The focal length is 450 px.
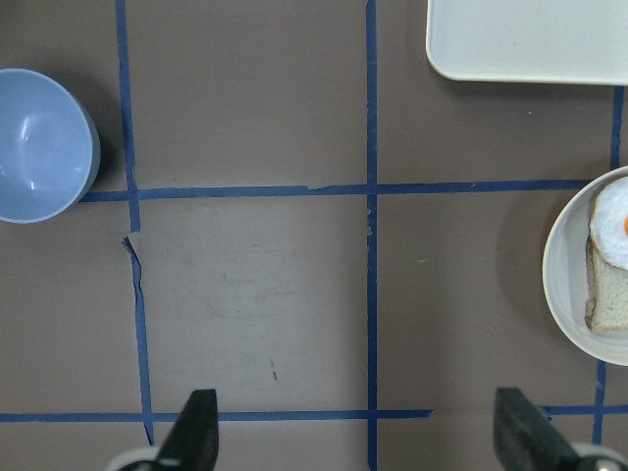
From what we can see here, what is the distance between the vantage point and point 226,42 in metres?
0.437

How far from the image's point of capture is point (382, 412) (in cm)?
48.2

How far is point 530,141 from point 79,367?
1.689 ft

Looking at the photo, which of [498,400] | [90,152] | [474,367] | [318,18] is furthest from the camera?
[474,367]

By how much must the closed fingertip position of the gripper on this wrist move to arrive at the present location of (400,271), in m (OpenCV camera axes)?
(0.073, -0.023, 0.303)

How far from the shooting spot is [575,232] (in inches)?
17.65

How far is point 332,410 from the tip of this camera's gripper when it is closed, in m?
0.346

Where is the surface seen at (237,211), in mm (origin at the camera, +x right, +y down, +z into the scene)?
(-79, -26, 457)

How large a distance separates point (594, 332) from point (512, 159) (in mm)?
192

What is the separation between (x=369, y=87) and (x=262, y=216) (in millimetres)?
164

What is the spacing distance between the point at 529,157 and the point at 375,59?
179 millimetres

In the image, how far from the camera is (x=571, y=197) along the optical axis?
45.3 centimetres

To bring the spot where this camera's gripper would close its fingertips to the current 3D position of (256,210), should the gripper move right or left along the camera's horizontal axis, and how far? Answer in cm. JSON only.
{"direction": "left", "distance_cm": 7.3}

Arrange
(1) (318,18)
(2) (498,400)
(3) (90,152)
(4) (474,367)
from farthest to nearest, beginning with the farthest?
(4) (474,367), (1) (318,18), (3) (90,152), (2) (498,400)

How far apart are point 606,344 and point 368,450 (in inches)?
10.53

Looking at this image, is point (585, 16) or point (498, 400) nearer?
point (498, 400)

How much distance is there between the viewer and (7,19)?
43.6cm

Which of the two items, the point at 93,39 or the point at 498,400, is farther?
the point at 93,39

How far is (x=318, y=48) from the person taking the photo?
1.434 ft

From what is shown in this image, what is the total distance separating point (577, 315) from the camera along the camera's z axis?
1.498 feet

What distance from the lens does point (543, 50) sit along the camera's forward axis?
17.06 inches

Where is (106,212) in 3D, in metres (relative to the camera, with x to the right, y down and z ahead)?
(-0.212, -0.025, 0.458)

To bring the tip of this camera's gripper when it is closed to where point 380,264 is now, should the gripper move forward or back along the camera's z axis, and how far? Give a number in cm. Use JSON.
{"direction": "forward", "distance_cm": 30.2}

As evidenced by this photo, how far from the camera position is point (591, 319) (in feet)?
1.482

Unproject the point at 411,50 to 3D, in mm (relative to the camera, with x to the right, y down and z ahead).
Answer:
(91, -179, 436)

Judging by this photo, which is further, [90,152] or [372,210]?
[372,210]

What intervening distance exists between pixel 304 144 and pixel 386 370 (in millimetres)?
247
